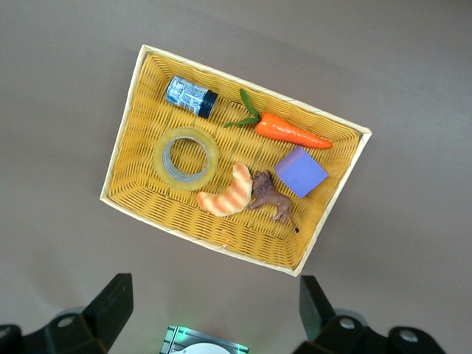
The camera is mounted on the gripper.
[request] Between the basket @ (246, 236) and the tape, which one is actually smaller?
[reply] The tape.
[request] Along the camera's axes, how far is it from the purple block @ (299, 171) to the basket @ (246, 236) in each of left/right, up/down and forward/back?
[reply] 3.3 in to the left / 4.8 in down / 3.0 in forward.
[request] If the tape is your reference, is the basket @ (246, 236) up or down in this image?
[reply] Down.
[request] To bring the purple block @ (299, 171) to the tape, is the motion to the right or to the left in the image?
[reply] Left.
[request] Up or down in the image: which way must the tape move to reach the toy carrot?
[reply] Up.
